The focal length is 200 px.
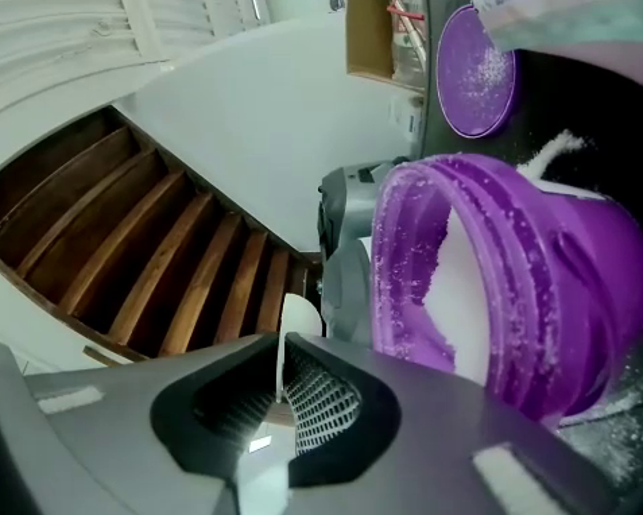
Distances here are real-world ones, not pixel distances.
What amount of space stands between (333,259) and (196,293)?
2.902ft

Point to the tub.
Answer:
(518, 287)

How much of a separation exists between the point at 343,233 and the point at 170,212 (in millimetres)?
1083

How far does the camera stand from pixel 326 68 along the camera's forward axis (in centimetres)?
84.5

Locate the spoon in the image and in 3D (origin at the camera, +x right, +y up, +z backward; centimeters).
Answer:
(286, 326), at (-2.1, -4.3, -12.2)

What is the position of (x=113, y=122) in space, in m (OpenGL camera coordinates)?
(-1.428, 0.929, -0.778)

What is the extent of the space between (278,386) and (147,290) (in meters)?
1.07

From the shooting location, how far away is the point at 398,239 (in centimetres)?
17.6

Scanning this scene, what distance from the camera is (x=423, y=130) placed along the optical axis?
0.34 meters

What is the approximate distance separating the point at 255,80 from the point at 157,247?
3.788ft

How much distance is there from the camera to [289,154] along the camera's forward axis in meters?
1.20

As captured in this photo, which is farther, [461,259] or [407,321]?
[407,321]

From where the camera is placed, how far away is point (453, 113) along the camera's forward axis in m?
0.23

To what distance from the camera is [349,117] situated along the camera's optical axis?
105.7 centimetres

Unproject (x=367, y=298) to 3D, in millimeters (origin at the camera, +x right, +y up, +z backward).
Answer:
(103, -92, -460)

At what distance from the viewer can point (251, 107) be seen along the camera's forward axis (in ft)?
3.17

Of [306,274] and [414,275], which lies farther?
[306,274]

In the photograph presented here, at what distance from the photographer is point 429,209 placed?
150 millimetres

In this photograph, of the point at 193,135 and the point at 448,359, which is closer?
the point at 448,359
